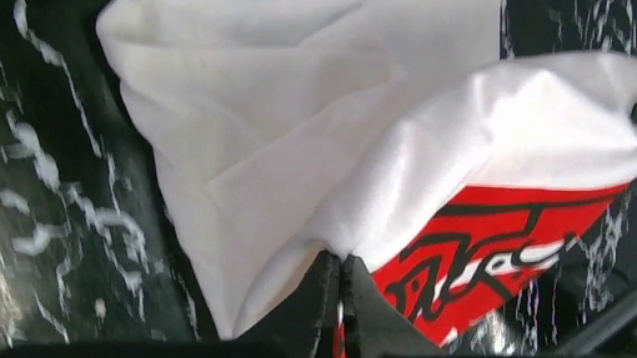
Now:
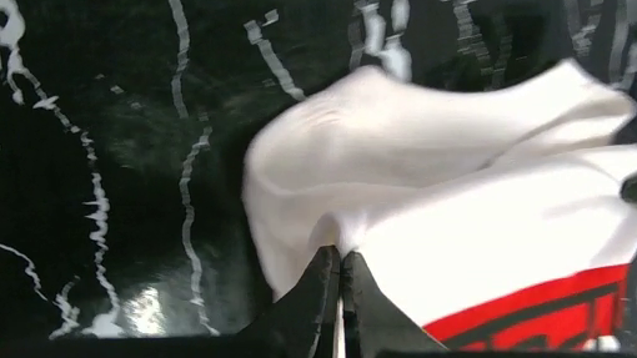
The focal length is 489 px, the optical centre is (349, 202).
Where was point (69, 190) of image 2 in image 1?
out of view
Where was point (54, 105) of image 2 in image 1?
out of view
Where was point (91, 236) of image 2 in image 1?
out of view
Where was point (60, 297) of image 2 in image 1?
out of view
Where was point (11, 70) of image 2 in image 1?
out of view
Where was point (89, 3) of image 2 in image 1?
out of view
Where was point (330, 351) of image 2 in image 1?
on the gripper
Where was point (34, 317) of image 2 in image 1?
out of view
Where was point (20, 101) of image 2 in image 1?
out of view
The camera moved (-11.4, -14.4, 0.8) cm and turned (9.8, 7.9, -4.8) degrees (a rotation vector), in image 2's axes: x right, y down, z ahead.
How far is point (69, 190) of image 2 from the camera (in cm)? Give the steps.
Match in image 1: out of view, so can't triangulate
Depth ≈ 13.6 cm
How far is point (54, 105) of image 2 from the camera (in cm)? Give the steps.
Match in image 1: out of view, so can't triangulate
Depth ≈ 12.9 cm
